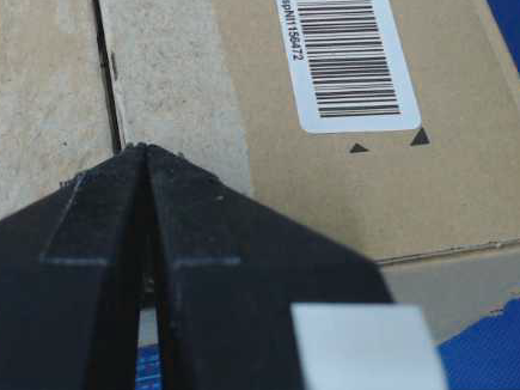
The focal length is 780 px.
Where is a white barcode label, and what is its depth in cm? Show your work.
Pixel: (344, 34)
Endpoints: (285, 45), (394, 25)
Size in pixels = √((394 − 285)² + (45 − 25)²) = 111 px
Real size ≈ 2.7 cm
Distance = focal length × real size / size in pixels = 780 × 2.7 / 111 = 19.0 cm
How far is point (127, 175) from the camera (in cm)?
13.9
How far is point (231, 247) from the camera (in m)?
0.10
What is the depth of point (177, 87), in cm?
17.1
